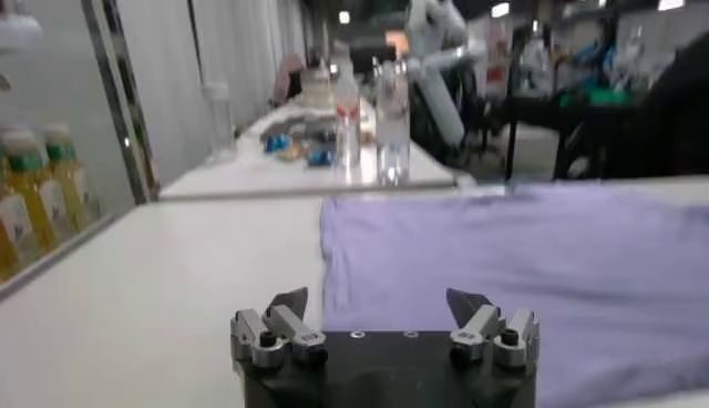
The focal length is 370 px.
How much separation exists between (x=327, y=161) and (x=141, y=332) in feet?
1.645

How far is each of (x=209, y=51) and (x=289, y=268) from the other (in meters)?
3.026

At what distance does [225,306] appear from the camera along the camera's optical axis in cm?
33.3

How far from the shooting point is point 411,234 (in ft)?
1.434

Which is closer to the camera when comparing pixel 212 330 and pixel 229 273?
pixel 212 330

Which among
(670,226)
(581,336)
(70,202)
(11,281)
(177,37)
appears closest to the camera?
(581,336)

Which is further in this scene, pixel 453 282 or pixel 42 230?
pixel 42 230

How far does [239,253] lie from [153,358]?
15.7 cm

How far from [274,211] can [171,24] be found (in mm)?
2536

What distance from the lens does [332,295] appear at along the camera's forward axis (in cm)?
33.8

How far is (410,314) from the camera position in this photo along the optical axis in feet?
1.010

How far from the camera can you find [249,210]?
536 mm

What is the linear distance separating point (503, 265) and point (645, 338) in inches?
4.86

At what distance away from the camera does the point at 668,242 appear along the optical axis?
0.389 m

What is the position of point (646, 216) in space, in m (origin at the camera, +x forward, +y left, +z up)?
(0.445, -0.359, -0.008)

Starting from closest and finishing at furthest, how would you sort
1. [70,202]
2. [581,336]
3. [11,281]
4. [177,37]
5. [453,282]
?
[581,336] → [453,282] → [11,281] → [70,202] → [177,37]

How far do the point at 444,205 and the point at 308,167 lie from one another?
1.009 ft

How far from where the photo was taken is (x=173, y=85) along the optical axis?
2411 millimetres

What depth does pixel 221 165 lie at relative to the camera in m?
0.770

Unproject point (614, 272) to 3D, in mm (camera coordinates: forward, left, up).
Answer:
(344, -246, -59)

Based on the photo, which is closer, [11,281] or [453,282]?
[453,282]

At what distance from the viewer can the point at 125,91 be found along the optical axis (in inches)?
27.10

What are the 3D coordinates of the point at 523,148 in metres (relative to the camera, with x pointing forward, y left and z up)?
(3.677, -1.702, 0.623)
